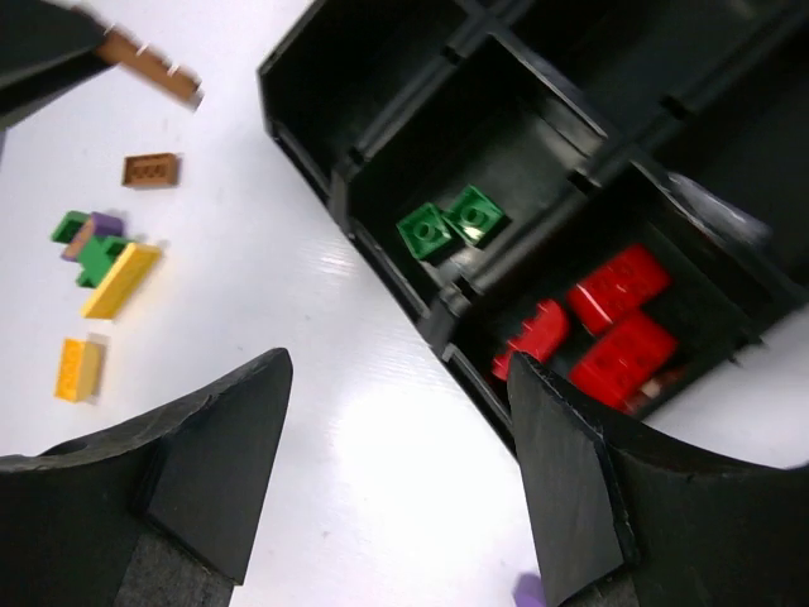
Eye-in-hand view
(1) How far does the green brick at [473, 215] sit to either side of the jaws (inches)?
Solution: 1.8 inches to the right
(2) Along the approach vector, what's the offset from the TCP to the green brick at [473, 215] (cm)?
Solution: 19.8 centimetres
